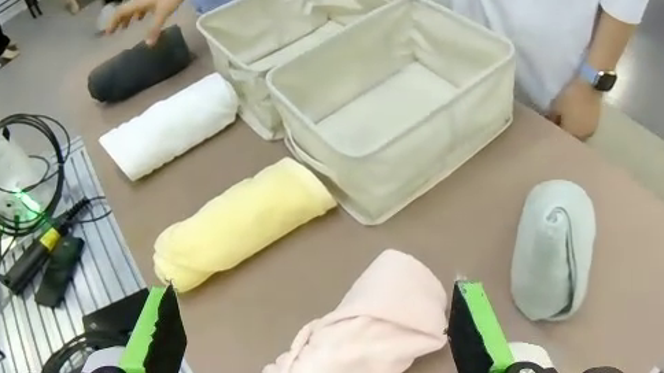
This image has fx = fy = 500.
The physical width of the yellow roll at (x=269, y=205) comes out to 84 mm.
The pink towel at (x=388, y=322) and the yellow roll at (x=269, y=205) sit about 215 mm from each other.
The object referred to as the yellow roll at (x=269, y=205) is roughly 230 mm long.
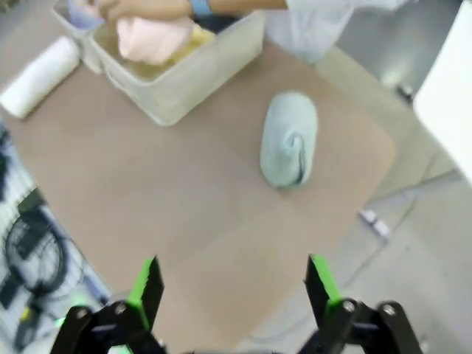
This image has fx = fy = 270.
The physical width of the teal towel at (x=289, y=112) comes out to 95 mm.
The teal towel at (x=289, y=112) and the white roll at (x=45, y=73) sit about 533 mm from each other.
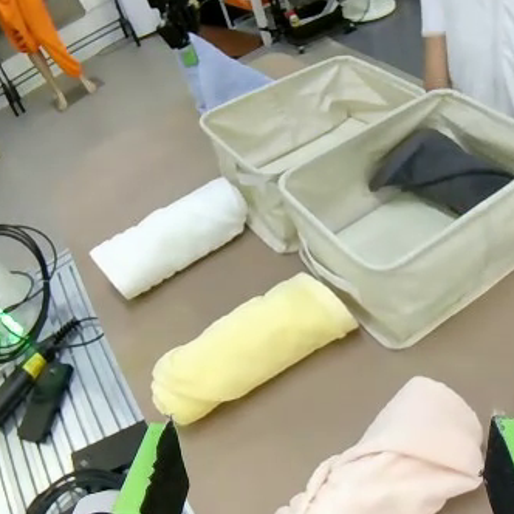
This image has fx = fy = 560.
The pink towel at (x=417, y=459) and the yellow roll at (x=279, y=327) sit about 215 mm from each other.
